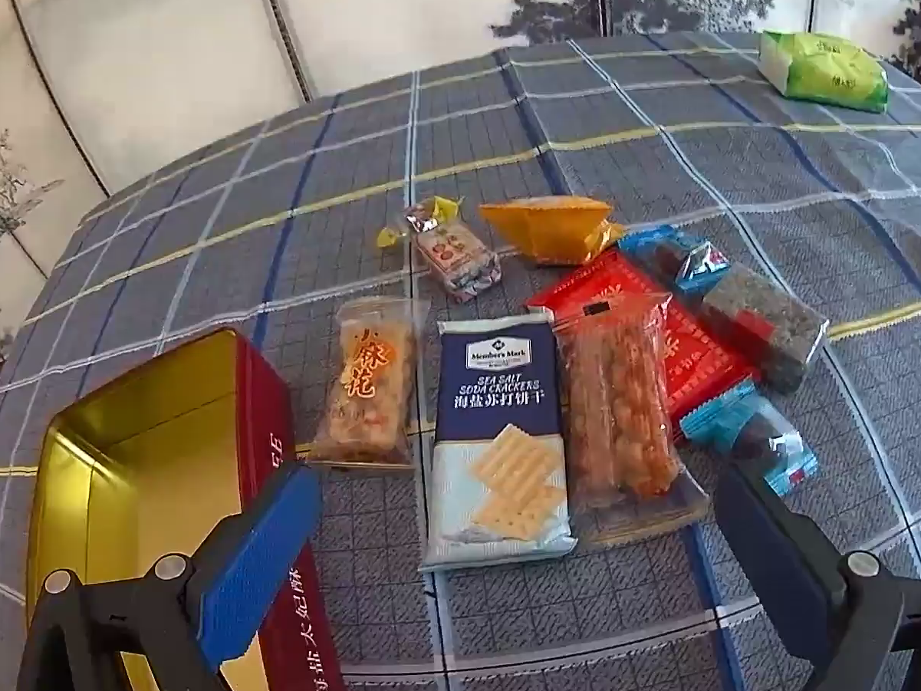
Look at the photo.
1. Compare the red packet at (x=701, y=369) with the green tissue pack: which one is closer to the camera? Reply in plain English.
The red packet is closest.
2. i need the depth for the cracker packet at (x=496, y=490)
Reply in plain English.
Maybe 167 millimetres.
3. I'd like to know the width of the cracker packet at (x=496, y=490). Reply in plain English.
The cracker packet at (x=496, y=490): about 50 millimetres.
